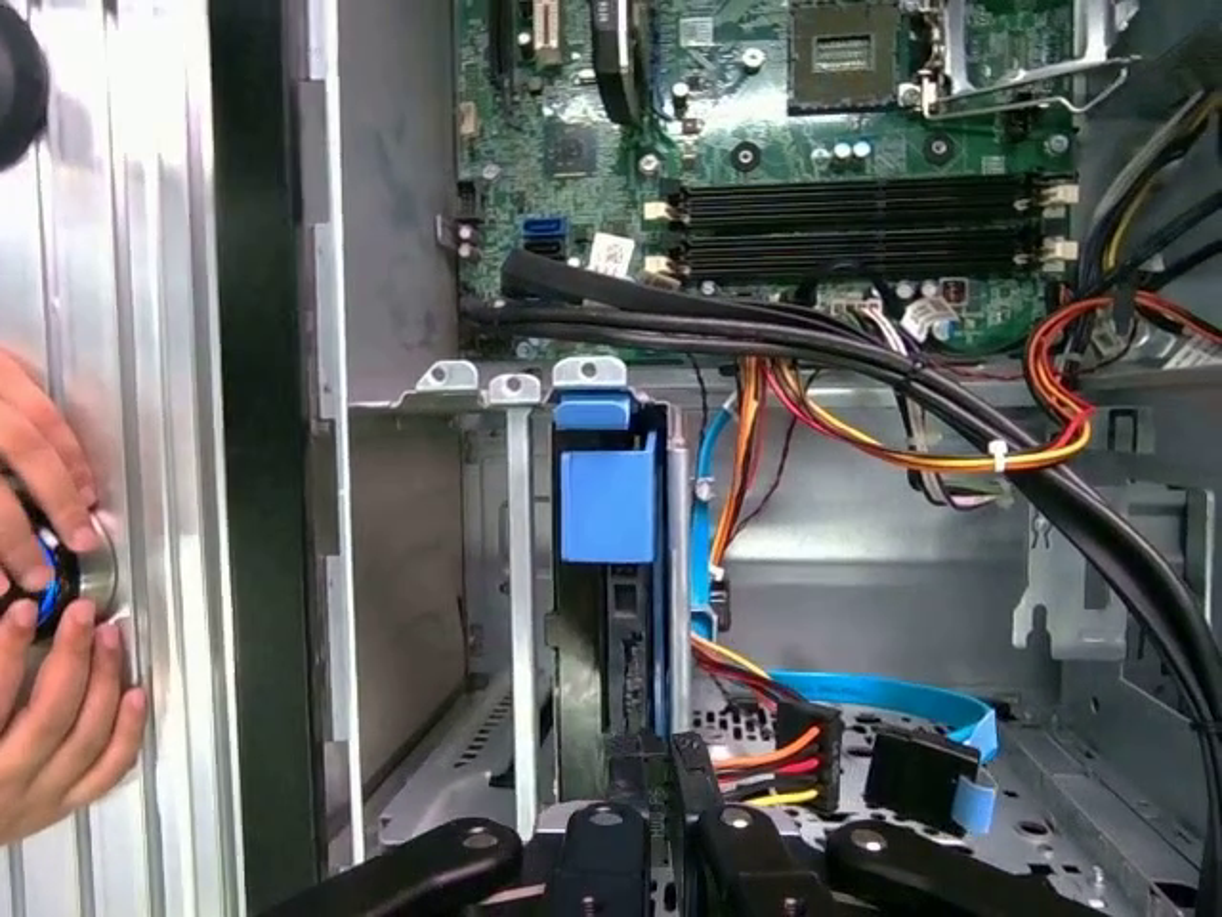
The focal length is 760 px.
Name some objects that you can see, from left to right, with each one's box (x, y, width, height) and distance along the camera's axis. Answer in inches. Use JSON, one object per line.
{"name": "green motherboard", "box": [454, 0, 621, 355], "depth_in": 11.9}
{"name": "black cable bundle", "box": [468, 252, 754, 663], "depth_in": 9.6}
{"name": "black memory slot", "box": [672, 176, 367, 57], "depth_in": 11.4}
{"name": "black memory slot", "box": [682, 227, 355, 56], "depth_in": 11.4}
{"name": "blue flat cable", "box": [689, 407, 44, 231], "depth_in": 10.0}
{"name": "orange and red wire", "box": [693, 640, 128, 145], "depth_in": 6.9}
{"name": "orange and red wire", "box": [762, 292, 460, 182], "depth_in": 9.6}
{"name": "black power connector", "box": [775, 703, 69, 111], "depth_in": 7.2}
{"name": "black cable bundle", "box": [1146, 239, 76, 53], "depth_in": 11.4}

